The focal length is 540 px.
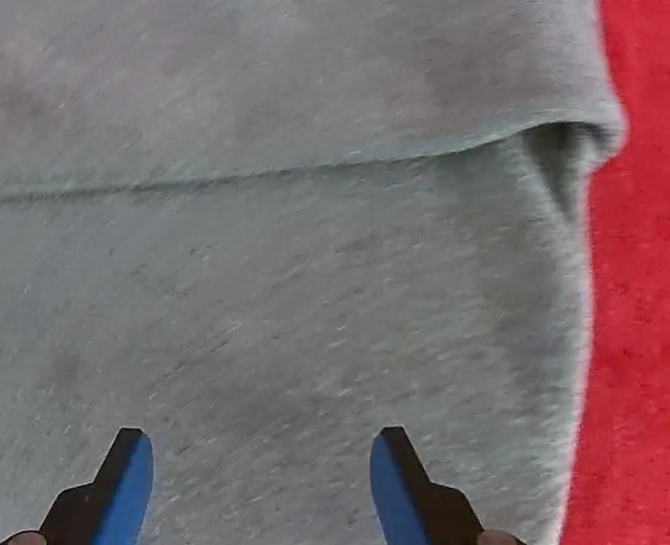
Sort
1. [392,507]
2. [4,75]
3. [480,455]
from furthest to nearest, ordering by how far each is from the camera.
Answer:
1. [4,75]
2. [480,455]
3. [392,507]

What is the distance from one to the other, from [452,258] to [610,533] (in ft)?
0.37

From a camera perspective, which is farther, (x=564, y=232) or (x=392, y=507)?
(x=564, y=232)

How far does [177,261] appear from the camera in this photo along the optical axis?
17.5cm

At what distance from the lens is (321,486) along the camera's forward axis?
157 mm

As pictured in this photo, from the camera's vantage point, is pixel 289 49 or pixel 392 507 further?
pixel 289 49

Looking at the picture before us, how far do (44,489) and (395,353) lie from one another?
0.14m

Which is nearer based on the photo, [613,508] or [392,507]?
[392,507]

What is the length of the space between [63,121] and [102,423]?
0.12m

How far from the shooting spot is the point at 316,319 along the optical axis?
16.6cm

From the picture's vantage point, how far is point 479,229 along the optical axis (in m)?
0.17

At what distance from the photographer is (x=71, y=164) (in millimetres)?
188

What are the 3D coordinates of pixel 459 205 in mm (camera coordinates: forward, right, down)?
(167, 40, -21)

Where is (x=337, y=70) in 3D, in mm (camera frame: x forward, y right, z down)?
(179, 2, -70)

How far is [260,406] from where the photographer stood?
164mm

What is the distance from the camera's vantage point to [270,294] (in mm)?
169

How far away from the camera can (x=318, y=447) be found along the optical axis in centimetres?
15.9

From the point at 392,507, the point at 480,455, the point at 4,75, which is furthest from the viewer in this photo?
the point at 4,75

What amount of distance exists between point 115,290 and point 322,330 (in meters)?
0.07

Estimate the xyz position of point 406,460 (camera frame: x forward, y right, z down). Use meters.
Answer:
(0.103, 0.015, 0.037)

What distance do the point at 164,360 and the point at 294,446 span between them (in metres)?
0.05

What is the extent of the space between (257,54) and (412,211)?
0.08 metres

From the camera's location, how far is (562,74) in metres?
0.17
